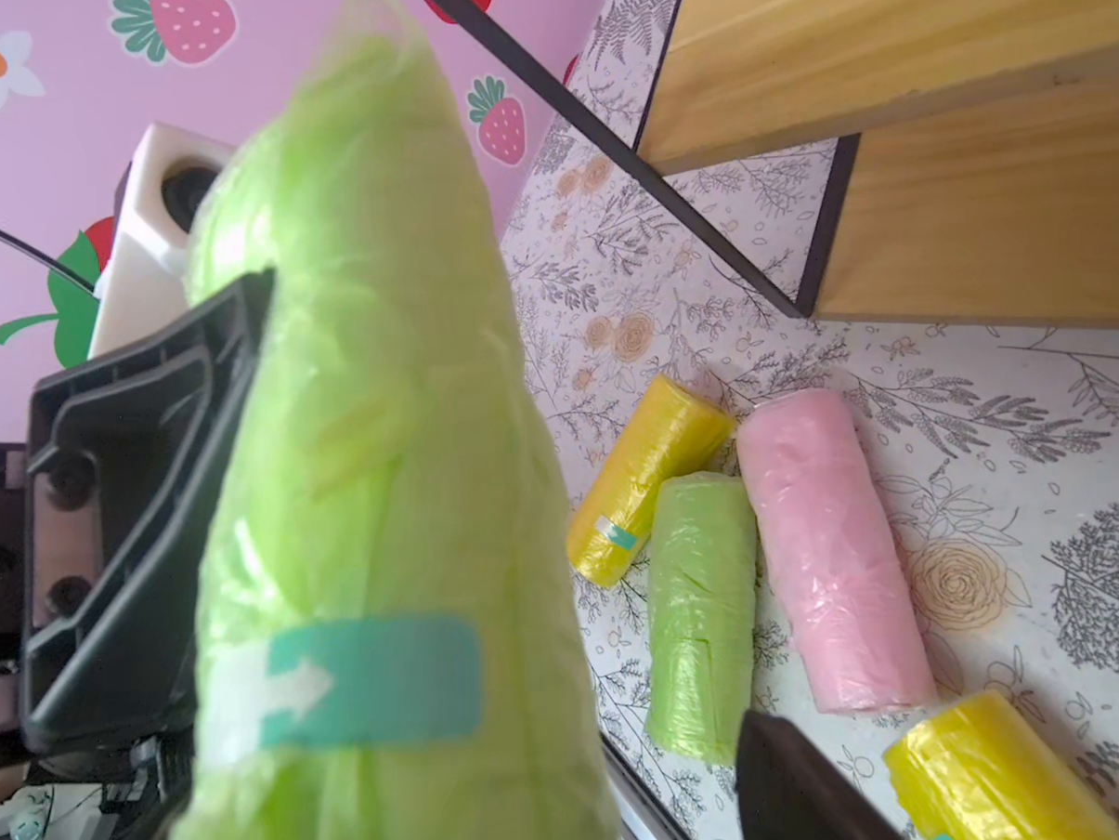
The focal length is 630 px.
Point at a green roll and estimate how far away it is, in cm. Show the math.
Location: (706, 530)
Opposite edges: (650, 616), (753, 620)
Apparent size = sqrt((753 - 650)**2 + (620 - 616)**2) = 103 px
True size ~ 5.4 cm
Depth = focal length * true size / apparent size = 630 * 5.4 / 103 = 33.0 cm
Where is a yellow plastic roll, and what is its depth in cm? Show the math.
Location: (675, 433)
Opposite edges: (587, 579), (698, 398)
Apparent size = sqrt((698 - 587)**2 + (579 - 398)**2) = 212 px
True size ~ 12.9 cm
Depth = focal length * true size / apparent size = 630 * 12.9 / 212 = 38.3 cm
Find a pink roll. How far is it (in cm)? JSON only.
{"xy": [824, 526], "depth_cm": 29.2}
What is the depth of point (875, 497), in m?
0.306
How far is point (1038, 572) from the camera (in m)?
0.268
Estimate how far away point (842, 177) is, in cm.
38.6
